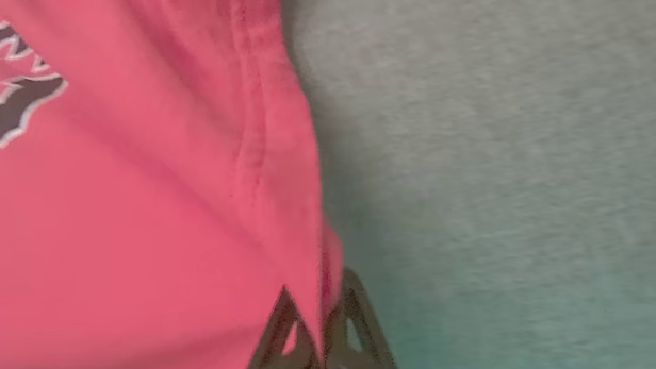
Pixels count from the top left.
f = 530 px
Q1. What depth would a depth sensor at the camera report for the spot at pixel 471,275?
A1. Around 14.4 centimeters

Q2. How far does the camera sit from the spot at pixel 651,28?
A2. Around 14.8 centimeters

Q3. Now determine: the spot at pixel 95,10 or the spot at pixel 147,108, which is farther from the camera?
A3. The spot at pixel 95,10

Q4. distance from camera to the spot at pixel 153,130?
A4. Around 17.1 centimeters

Q5. Which is the more distant of the spot at pixel 433,116 and the spot at pixel 33,65?
A5. The spot at pixel 33,65

